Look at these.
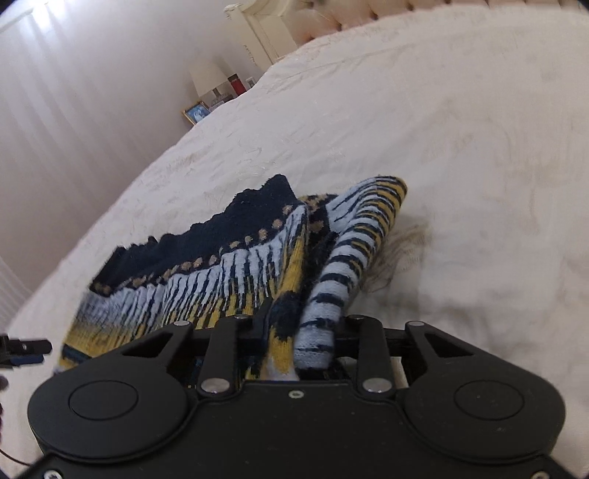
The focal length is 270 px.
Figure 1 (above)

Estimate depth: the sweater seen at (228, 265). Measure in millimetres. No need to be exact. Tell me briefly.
The camera is 192 millimeters from the sweater seen at (228, 265).
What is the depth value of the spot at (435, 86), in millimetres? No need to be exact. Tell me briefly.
Estimated at 300 millimeters.
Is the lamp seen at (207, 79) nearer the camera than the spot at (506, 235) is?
nope
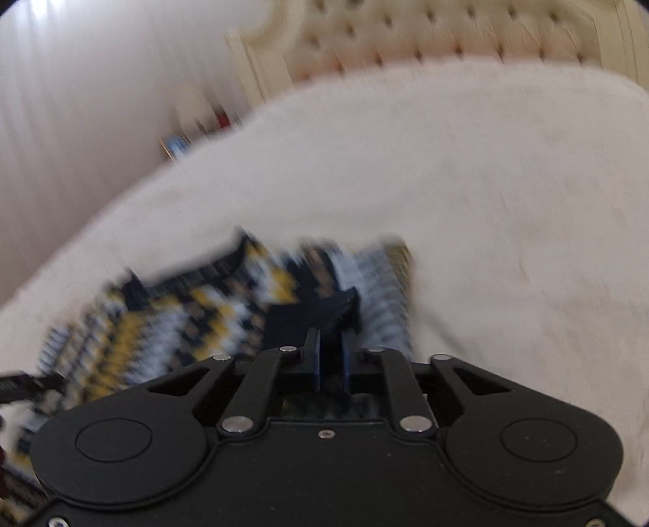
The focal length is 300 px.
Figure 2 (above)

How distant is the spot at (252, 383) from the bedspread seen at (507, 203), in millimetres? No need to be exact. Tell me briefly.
Roughly 268 millimeters in a straight line.
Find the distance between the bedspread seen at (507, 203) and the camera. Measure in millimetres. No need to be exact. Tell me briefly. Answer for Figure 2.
That's 244 millimeters.
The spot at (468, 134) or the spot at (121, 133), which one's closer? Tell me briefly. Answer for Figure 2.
That's the spot at (468, 134).
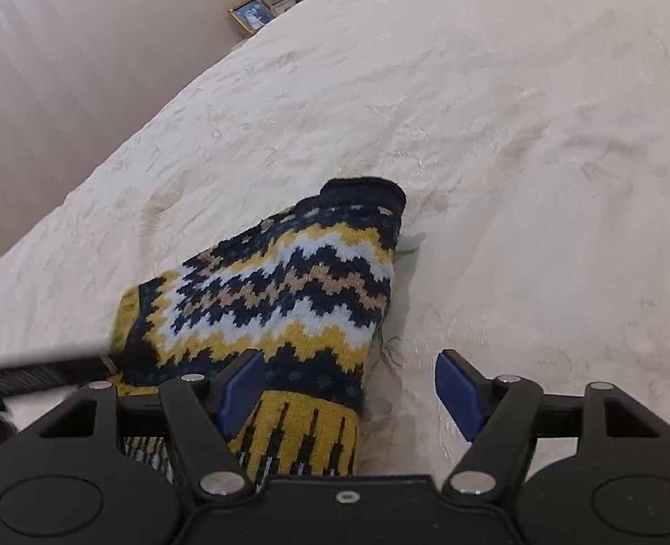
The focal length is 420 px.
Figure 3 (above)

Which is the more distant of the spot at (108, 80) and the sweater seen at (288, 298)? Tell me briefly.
The more distant is the spot at (108, 80).
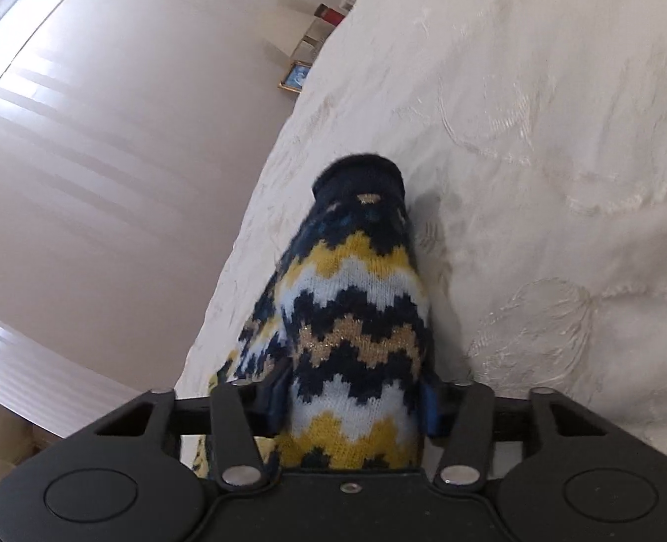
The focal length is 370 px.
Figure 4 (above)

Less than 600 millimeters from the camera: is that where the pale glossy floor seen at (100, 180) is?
nope
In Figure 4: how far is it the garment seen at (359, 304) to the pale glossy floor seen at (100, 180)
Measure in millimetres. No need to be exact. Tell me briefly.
About 1406 millimeters apart.
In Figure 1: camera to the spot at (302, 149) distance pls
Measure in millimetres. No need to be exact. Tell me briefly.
That's 328 millimeters.
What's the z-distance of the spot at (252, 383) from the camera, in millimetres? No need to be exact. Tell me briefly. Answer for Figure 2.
Depth: 75 millimeters.
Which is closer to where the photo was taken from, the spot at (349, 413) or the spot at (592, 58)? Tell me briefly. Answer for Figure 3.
The spot at (349, 413) is closest.
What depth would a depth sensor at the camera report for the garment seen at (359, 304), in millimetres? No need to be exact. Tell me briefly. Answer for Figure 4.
The garment seen at (359, 304) sits about 119 millimeters away.
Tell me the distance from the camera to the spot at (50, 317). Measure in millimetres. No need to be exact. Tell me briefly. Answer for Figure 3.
Around 449 millimeters.
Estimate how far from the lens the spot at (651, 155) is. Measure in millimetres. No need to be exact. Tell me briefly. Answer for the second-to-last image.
204 millimeters, roughly.
